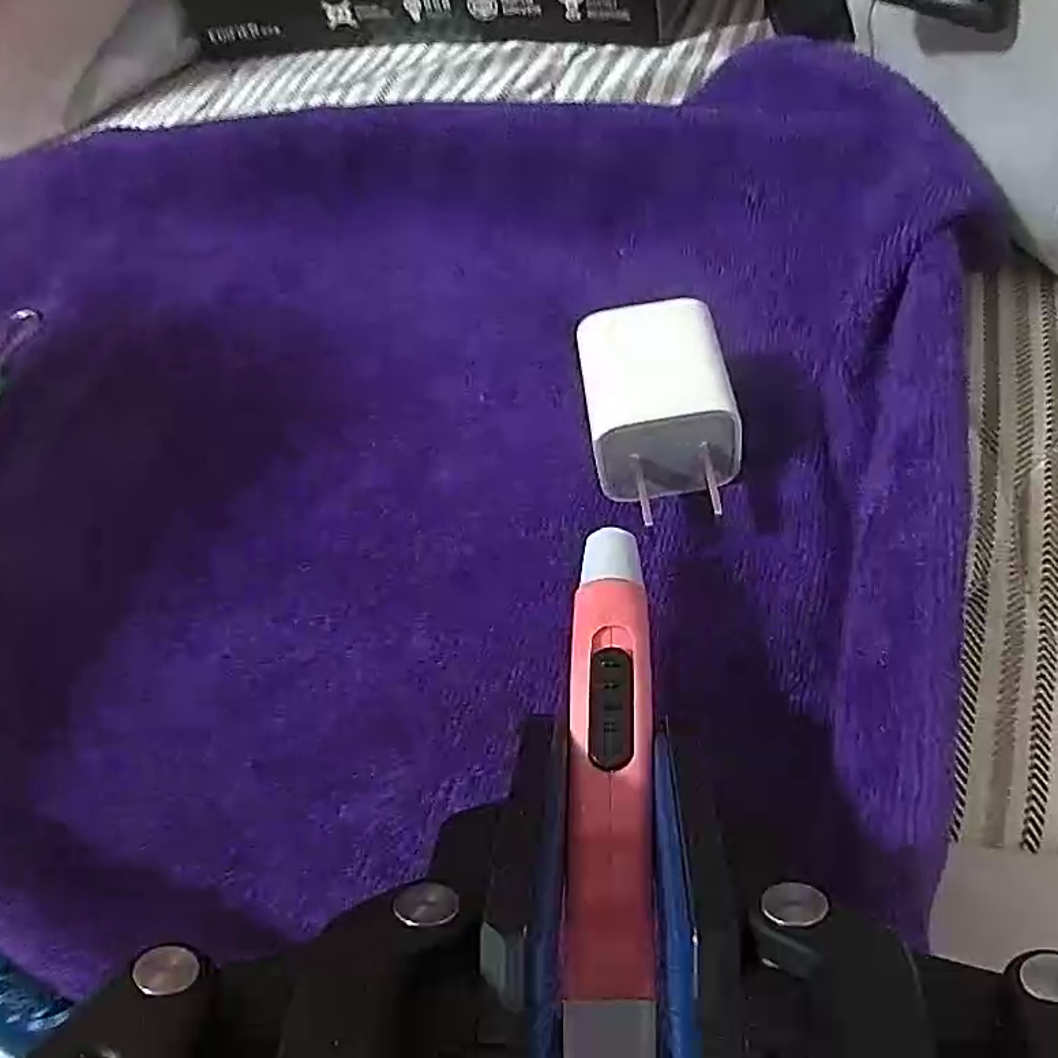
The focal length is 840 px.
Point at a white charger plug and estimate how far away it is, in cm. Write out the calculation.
Location: (664, 421)
Edge pixels: (646, 302), (675, 494)
Apparent size = sqrt((675 - 646)^2 + (494 - 302)^2) = 194 px
True size: about 3.7 cm
Distance from the camera = focal length * true size / apparent size = 840 * 3.7 / 194 = 16.0 cm
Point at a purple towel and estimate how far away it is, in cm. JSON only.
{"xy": [180, 656], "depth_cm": 16.1}
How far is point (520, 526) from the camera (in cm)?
16.8
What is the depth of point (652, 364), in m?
0.152
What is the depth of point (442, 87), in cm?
26.7
